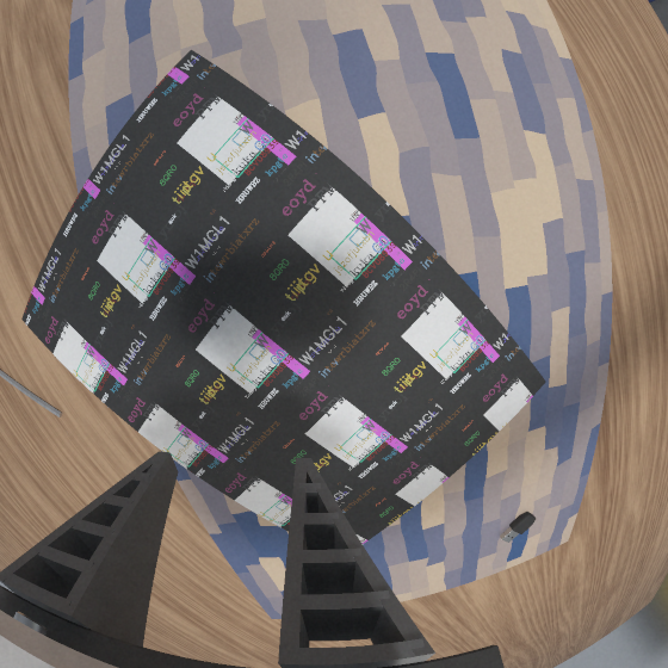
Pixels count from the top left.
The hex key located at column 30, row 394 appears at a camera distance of 158 mm.
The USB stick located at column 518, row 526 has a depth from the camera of 203 mm.
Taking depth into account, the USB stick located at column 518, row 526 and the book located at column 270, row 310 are 236 mm apart.
